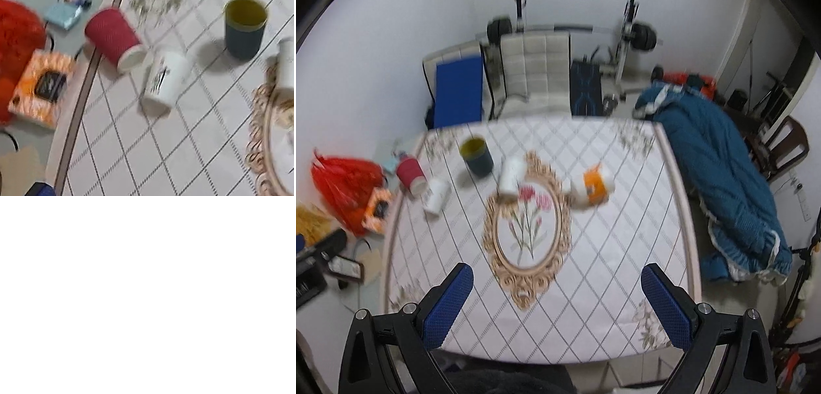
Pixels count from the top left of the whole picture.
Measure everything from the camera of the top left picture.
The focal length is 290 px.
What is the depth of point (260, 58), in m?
0.516
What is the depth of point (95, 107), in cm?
52.1
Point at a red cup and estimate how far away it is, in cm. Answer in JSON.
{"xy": [113, 39], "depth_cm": 49.6}
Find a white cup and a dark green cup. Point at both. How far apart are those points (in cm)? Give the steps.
White cup: at (165, 83), depth ~ 45.8 cm
Dark green cup: at (245, 34), depth ~ 44.0 cm
Offset across the image ~ 14.8 cm
Depth offset = 45.8 - 44.0 = 1.8 cm
Distance = sqrt(offset across the image**2 + depth offset**2) = sqrt(14.8**2 + 1.8**2) = 14.9 cm
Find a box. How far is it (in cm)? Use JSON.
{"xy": [42, 90], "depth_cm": 48.9}
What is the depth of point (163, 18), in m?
0.582
